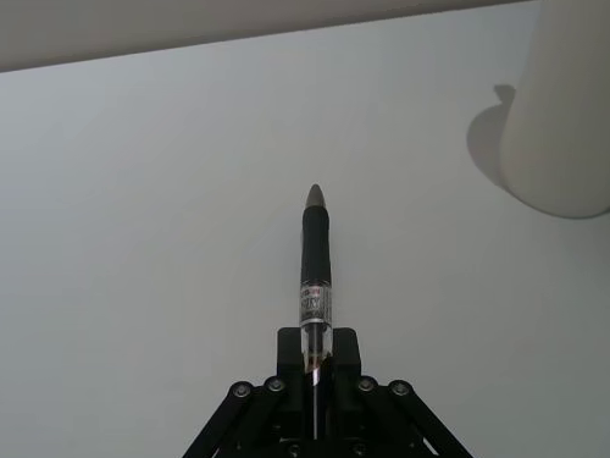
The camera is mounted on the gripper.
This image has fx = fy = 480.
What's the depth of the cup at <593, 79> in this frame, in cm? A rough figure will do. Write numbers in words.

eighteen centimetres

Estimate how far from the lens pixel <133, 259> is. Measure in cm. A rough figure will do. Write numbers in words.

twenty-one centimetres

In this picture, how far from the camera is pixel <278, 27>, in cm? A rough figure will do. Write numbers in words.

thirty-five centimetres

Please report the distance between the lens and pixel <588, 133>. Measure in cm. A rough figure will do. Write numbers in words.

twenty centimetres

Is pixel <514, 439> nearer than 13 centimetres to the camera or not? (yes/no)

no

